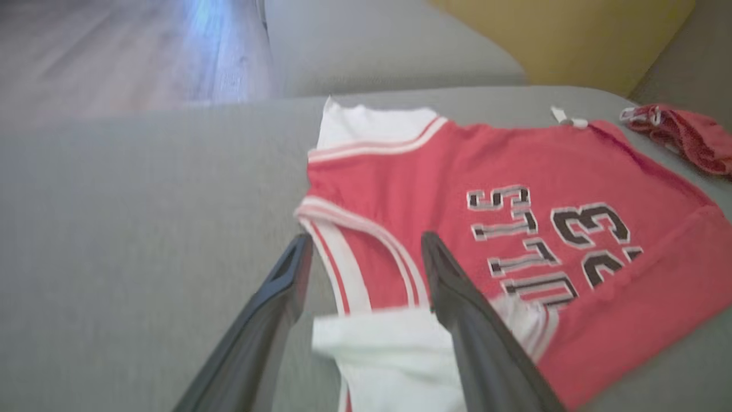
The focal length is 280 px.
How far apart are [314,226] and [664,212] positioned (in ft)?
1.15

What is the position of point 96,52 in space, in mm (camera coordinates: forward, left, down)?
(1256, 1285, -790)

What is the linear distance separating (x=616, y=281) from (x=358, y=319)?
0.20 metres

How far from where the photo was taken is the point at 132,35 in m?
1.43

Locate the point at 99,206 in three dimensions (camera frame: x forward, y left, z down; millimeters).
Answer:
(211, 209, -9)

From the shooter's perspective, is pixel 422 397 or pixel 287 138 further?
pixel 287 138

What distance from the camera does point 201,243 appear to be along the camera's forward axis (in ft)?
0.64

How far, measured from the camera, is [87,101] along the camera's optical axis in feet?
3.21

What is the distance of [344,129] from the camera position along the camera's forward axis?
302 mm

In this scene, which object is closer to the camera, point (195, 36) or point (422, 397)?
point (422, 397)

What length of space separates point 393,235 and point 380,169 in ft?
0.23

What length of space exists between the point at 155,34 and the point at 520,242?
2.06 m

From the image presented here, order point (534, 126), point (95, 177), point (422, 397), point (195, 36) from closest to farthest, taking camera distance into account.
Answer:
point (422, 397) < point (95, 177) < point (534, 126) < point (195, 36)

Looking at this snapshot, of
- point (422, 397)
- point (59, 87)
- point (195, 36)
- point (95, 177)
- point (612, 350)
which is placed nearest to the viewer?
point (422, 397)

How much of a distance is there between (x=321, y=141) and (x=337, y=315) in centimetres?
17.7

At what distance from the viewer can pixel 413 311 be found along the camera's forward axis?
0.547 feet

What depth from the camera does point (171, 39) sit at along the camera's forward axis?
1438 millimetres

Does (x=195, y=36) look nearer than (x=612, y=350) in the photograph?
No

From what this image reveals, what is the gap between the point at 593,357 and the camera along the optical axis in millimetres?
172

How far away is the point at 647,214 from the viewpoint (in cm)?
26.4

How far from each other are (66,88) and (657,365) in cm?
173.5

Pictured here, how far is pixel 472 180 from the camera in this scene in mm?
262

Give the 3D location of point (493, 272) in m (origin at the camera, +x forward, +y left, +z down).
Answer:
(0.203, -0.094, 0.040)
